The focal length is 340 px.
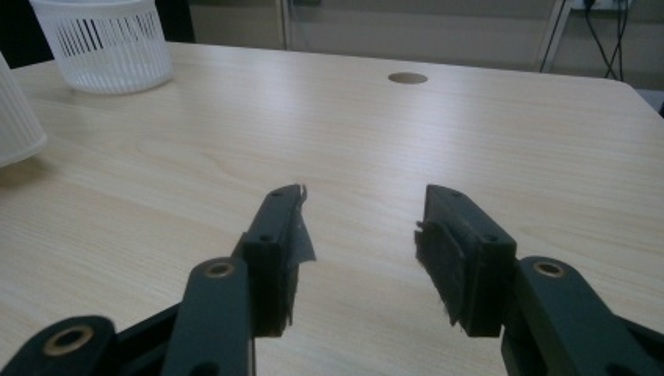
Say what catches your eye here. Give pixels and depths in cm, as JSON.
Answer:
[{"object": "basket", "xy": [105, 43], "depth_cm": 39.1}]

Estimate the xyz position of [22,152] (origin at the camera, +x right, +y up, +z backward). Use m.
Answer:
(-0.246, 0.028, -0.270)

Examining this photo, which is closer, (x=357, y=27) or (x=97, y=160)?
(x=97, y=160)

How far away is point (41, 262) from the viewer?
19.6 centimetres

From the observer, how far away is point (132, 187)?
0.261 metres

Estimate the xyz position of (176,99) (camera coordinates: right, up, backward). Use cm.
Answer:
(-19.6, 11.2, -42.9)

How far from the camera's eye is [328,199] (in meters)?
0.241

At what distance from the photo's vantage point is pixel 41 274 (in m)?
0.188

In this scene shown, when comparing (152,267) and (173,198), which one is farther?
(173,198)

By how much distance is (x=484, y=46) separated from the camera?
141.4 centimetres

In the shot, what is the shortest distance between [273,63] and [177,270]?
449 mm

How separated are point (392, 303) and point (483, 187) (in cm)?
12.8

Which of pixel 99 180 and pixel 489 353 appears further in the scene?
pixel 99 180

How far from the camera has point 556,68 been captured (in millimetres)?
1359

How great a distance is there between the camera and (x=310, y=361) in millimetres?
143

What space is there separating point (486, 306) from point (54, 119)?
0.473 m

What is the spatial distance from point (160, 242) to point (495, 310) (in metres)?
0.196

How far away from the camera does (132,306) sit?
0.554 feet
